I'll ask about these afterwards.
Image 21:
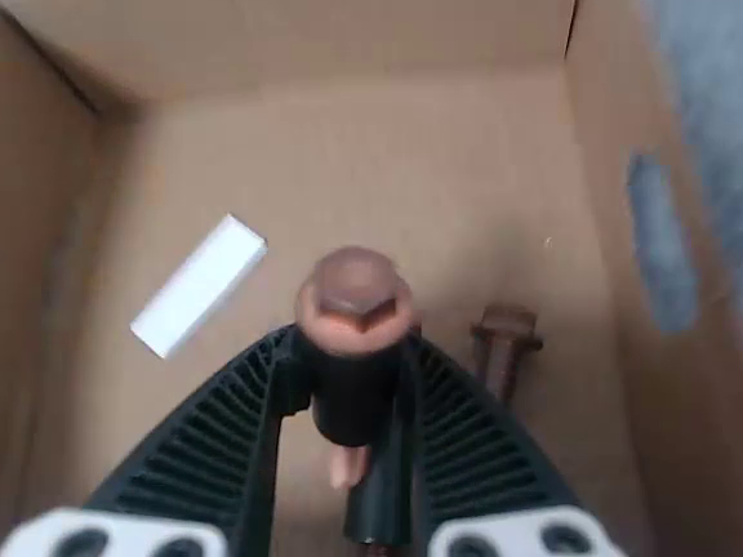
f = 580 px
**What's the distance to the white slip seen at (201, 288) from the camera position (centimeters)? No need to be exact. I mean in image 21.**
20 cm

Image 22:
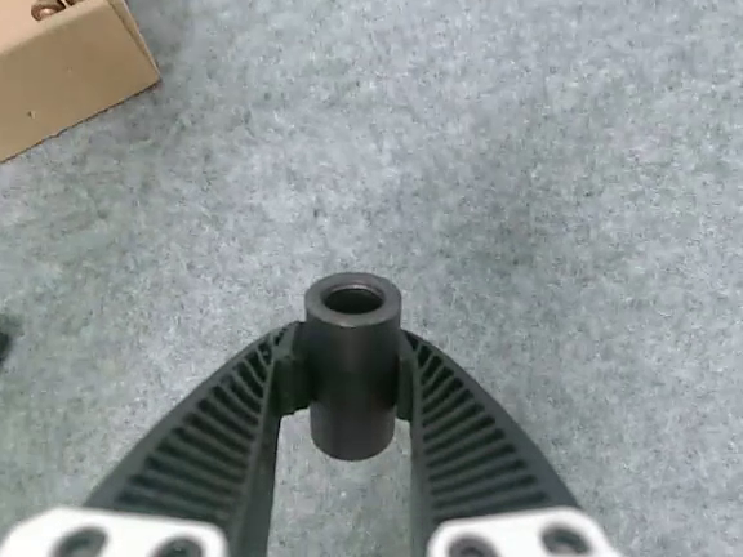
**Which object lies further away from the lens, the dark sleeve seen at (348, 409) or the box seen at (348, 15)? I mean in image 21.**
the box

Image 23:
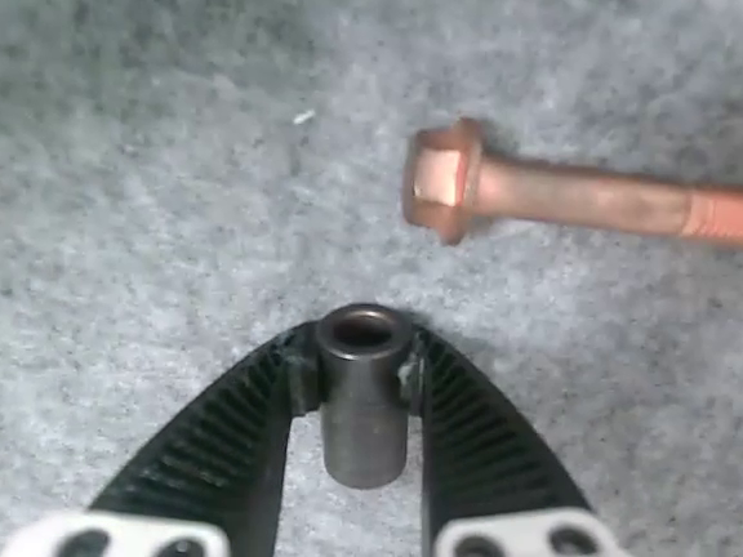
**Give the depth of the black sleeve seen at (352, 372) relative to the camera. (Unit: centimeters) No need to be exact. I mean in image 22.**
12 cm

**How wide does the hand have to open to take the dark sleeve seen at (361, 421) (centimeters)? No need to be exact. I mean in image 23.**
2 cm

